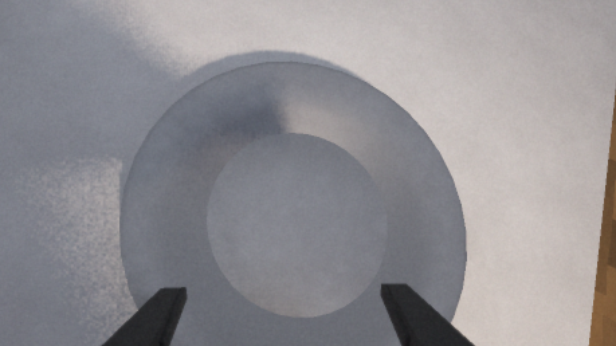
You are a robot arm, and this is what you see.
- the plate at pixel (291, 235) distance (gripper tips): 3.6 in
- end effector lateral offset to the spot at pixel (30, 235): 5.3 in to the left
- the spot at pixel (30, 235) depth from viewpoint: 7.2 in
